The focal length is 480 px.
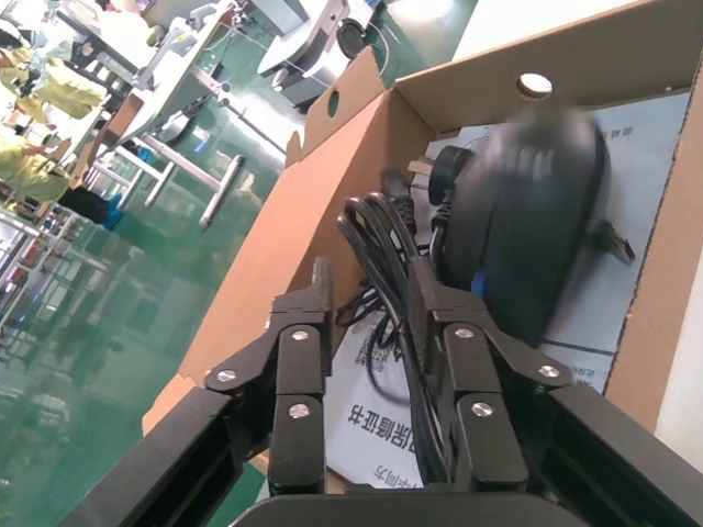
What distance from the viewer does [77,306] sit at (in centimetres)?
369.6

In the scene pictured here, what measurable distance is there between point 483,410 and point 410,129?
24.6cm

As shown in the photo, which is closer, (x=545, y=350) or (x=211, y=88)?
(x=545, y=350)

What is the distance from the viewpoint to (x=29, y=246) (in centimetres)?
499.0

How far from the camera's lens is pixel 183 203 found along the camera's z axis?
3.095 m

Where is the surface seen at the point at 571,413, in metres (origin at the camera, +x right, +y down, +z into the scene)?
(0.043, 0.029, 0.094)

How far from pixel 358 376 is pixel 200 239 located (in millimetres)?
2496

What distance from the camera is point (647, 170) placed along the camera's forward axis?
201 millimetres

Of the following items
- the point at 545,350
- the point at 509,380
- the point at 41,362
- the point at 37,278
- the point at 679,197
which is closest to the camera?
the point at 509,380

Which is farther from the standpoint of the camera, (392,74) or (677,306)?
(392,74)

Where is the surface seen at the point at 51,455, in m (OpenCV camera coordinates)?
(-1.717, 1.097, 2.655)

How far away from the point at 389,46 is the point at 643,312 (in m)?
2.217

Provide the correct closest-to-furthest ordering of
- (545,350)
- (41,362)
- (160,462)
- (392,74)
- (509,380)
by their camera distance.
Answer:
1. (160,462)
2. (509,380)
3. (545,350)
4. (392,74)
5. (41,362)

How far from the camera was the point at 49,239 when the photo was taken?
5095 mm

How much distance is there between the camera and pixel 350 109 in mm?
350

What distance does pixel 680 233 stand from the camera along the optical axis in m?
0.160

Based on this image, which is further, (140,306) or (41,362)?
(41,362)

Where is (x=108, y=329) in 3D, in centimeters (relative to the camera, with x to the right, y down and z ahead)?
(-155.4, 42.5, 299.8)

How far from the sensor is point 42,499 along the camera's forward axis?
2.434 meters

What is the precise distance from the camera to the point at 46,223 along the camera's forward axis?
197.03 inches

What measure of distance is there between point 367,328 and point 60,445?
9.980 feet

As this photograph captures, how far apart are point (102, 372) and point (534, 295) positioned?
9.883 feet

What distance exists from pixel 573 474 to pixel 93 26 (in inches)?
172.56
